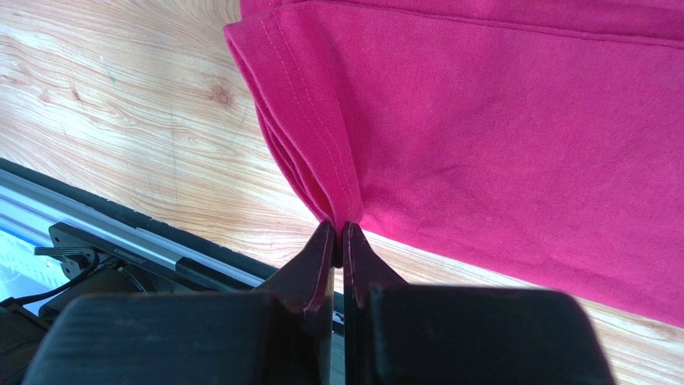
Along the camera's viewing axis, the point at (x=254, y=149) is 21.1 centimetres out.
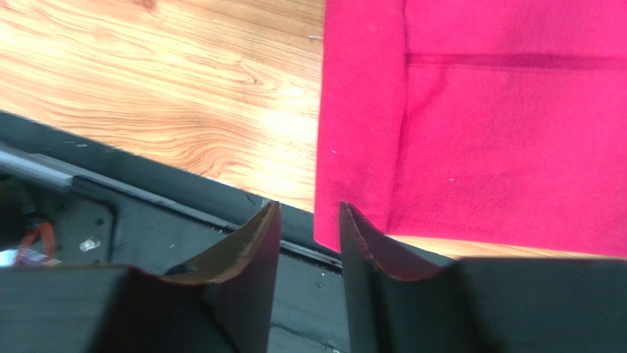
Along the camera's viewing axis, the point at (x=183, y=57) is 23.1 centimetres out.
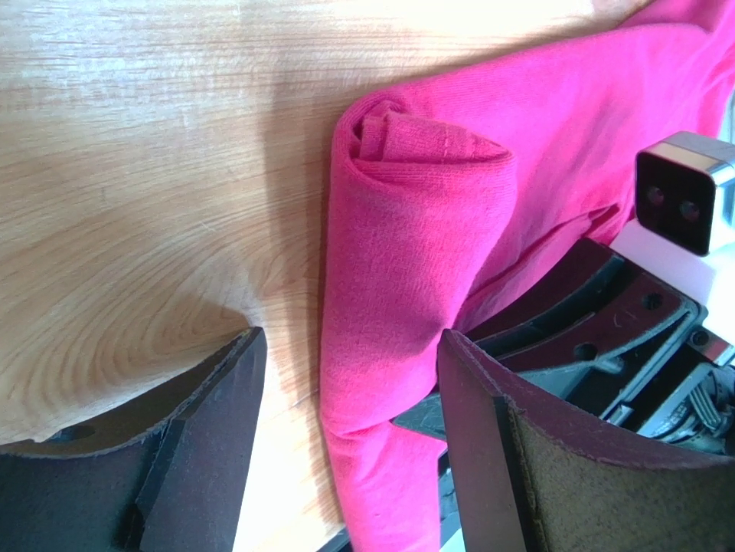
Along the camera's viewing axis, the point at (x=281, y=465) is 19.4 centimetres out.
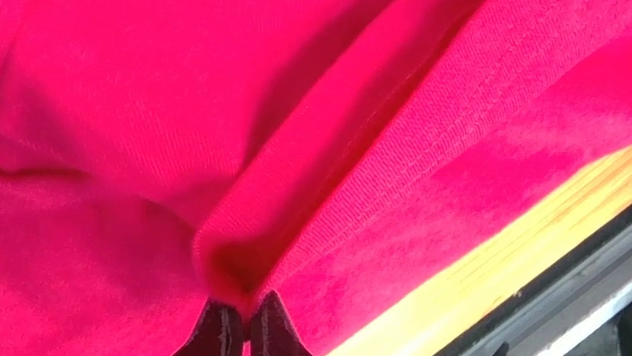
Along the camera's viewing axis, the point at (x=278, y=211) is 13.4 centimetres out.
